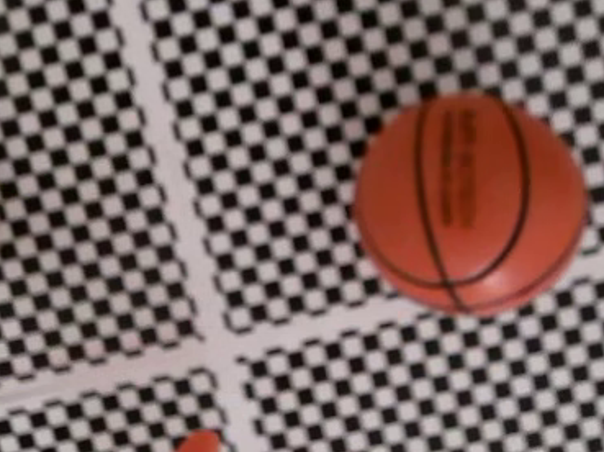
**The small orange basketball — how wide is it in reality?**
It's about 2.2 inches across.

**Guess how far the small orange basketball is from the lens.**
5.5 inches.

